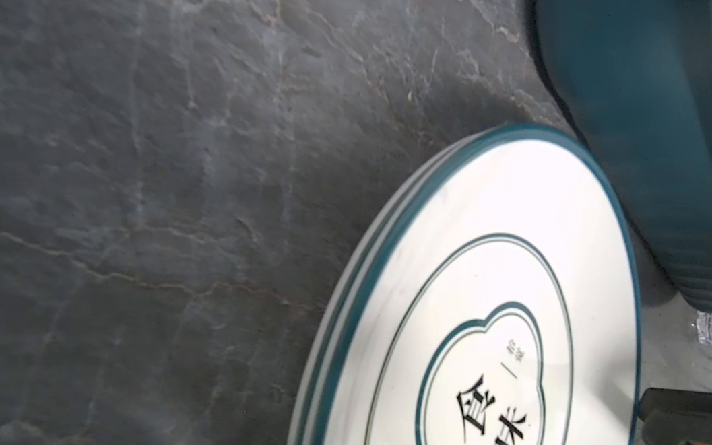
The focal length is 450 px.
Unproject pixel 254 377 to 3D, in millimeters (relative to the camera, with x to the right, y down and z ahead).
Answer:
(-26, 38, 115)

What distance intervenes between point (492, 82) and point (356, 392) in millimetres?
127

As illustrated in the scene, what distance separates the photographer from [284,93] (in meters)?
0.124

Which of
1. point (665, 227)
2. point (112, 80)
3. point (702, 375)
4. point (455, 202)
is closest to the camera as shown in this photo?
point (112, 80)

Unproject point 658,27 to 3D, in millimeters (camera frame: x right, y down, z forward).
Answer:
(100, -59, 151)

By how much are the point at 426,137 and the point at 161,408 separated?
0.110 meters

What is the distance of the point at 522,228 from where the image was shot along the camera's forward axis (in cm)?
16.4

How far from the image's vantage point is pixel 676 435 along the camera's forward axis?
175 mm

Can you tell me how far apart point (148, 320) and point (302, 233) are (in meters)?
0.043

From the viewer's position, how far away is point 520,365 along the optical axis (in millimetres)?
172

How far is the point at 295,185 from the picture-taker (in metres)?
0.125

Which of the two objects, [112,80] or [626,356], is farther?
[626,356]

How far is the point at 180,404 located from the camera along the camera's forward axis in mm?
103

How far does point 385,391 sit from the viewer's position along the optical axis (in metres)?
0.125

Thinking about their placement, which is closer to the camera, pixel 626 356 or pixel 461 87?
pixel 461 87

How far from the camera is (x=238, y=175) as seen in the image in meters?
0.115

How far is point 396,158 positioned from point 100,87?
0.081 metres

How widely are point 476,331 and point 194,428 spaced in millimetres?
96

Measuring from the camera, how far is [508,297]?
16.7cm

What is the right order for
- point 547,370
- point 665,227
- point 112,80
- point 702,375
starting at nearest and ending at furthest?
point 112,80 < point 547,370 < point 665,227 < point 702,375

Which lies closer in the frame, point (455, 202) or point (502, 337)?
point (455, 202)

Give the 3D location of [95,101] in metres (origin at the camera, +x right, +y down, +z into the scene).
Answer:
(-0.051, -0.021, 0.097)

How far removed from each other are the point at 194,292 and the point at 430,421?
0.083 m
